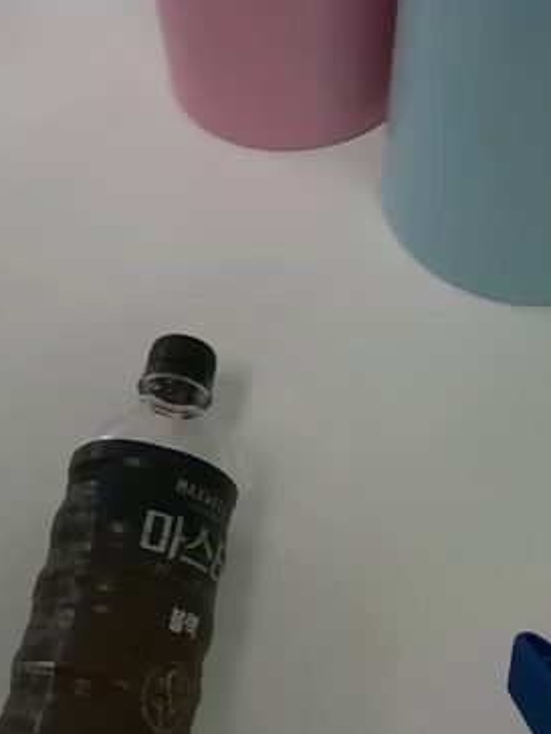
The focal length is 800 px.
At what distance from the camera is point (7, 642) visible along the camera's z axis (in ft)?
1.04

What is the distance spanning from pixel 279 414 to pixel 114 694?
16.3cm

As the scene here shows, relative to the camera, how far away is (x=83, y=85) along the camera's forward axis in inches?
19.94

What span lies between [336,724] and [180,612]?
84 millimetres

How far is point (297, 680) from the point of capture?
1.008 feet

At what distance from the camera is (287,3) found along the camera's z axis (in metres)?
0.39

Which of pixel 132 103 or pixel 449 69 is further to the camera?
pixel 132 103

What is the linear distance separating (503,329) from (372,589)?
147 mm

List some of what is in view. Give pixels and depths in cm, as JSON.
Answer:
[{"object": "bottle", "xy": [130, 599], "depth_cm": 26.0}]

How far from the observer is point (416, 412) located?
372 millimetres

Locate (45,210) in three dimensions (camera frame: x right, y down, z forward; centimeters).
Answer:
(-13.1, -8.8, 45.1)

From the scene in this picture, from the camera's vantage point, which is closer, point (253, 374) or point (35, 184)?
point (253, 374)

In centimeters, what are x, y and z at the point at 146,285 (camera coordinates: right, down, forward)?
(-6.8, -4.2, 41.9)

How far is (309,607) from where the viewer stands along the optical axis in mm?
323

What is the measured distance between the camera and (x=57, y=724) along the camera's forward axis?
0.780ft

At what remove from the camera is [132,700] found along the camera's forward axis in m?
0.24

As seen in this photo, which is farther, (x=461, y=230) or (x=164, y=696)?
(x=461, y=230)

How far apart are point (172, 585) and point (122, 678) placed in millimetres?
36
